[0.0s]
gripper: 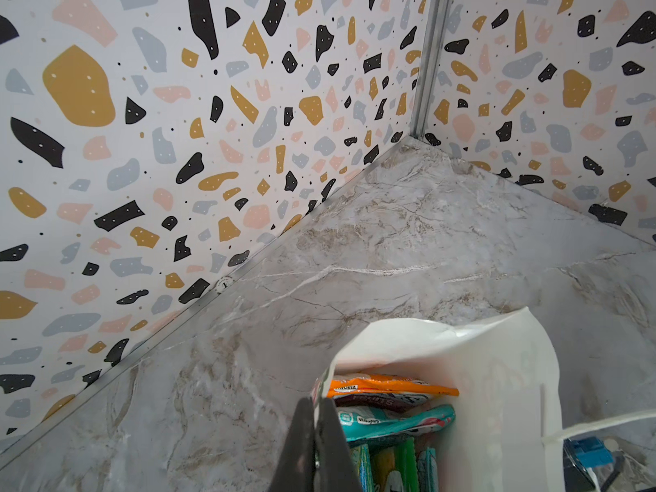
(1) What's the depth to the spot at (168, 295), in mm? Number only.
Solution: 473
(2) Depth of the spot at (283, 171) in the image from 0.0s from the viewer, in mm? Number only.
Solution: 521
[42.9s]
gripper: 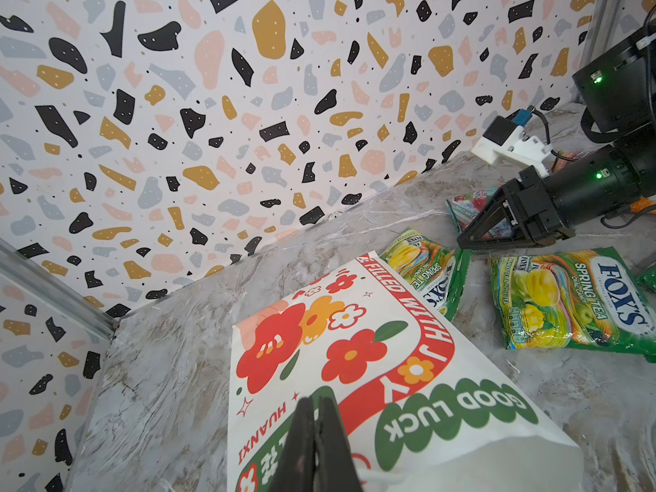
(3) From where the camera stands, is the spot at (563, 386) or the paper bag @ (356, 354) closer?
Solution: paper bag @ (356, 354)
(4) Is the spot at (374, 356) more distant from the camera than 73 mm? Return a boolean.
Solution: true
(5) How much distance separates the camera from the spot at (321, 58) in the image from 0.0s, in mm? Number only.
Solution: 462
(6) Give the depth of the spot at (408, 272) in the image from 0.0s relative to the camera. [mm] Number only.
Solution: 496
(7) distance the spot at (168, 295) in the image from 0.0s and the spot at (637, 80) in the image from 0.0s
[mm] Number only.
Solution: 835
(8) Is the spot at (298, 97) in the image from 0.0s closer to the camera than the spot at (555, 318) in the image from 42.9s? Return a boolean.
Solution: false
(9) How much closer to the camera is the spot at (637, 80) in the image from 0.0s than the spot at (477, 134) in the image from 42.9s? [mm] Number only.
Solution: 195
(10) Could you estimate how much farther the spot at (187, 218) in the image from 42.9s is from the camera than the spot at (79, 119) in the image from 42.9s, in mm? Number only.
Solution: 137
